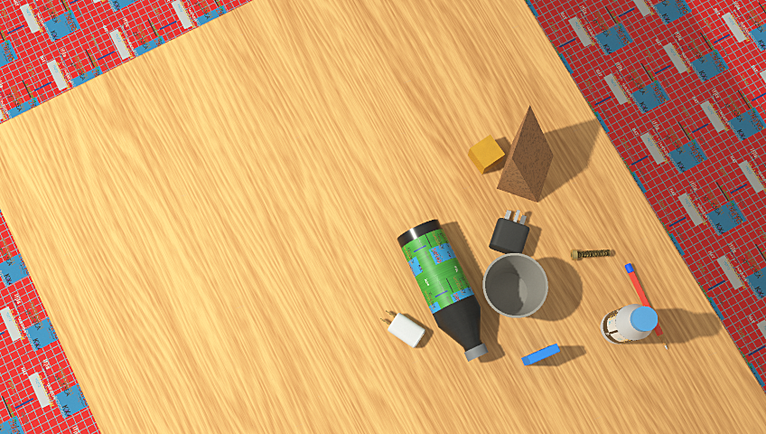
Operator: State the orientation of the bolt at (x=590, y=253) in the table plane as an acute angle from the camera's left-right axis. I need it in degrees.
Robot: 3
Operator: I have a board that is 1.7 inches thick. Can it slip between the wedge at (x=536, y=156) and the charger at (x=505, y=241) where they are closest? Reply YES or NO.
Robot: NO
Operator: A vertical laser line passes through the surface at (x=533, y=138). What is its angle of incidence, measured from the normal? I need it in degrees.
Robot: 69
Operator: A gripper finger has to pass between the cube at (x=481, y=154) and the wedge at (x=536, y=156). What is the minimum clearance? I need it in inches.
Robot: 0.2
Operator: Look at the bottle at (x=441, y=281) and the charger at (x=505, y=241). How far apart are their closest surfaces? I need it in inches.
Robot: 2.0
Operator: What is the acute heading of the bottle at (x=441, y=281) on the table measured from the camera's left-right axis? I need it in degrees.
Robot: 65
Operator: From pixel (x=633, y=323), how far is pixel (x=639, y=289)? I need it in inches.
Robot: 5.7
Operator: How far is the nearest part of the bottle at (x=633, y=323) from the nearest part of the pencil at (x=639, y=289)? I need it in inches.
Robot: 0.9
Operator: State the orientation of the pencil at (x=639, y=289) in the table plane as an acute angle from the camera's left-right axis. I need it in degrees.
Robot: 68
